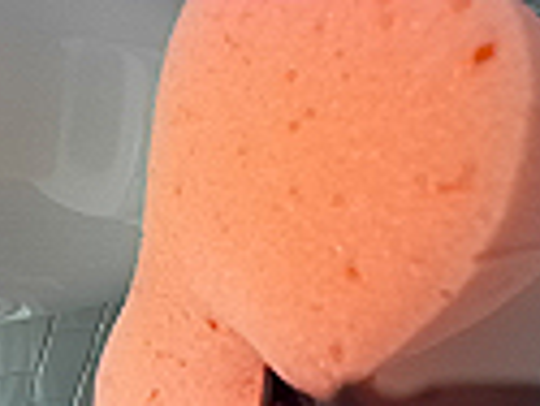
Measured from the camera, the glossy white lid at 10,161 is 0.232 m away.
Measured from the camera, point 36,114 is 0.231 m away.
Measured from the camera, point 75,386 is 0.636 m away.
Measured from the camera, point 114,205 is 0.296 m away.
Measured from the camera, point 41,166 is 0.246 m away.
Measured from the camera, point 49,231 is 0.272 m away.
